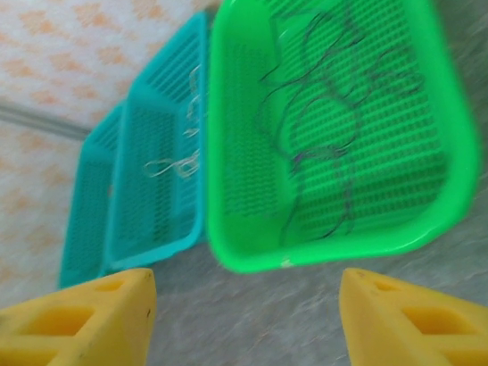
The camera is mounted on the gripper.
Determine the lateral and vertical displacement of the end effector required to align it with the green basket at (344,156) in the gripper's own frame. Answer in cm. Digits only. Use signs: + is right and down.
[10.5, 9.5]

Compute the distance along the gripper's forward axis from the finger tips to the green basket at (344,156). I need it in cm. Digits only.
26.7

